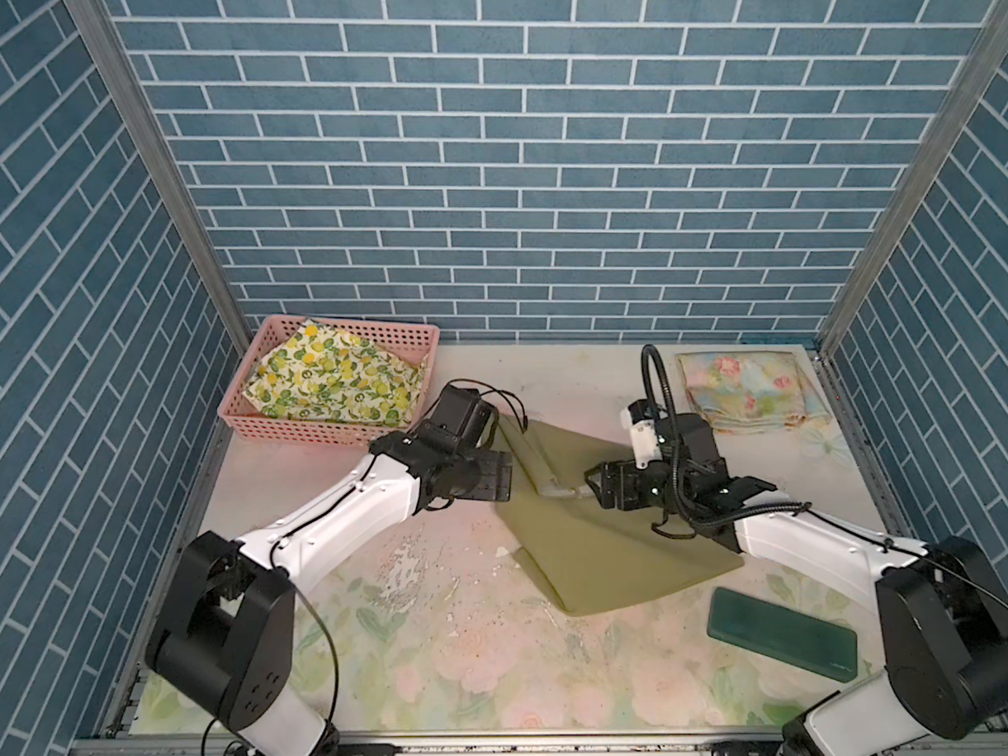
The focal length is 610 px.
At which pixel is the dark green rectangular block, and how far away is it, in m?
(760, 626), 0.874 m
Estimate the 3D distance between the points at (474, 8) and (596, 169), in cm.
29.8
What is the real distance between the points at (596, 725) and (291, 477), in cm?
62.5
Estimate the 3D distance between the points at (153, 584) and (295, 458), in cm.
28.4
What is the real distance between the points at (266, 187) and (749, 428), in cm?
93.2
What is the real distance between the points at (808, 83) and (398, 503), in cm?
83.4
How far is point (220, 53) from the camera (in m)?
0.854
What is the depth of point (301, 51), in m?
0.851
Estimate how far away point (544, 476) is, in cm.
97.3
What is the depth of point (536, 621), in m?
0.881
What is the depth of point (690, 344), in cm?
125.1
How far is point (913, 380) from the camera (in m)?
1.021
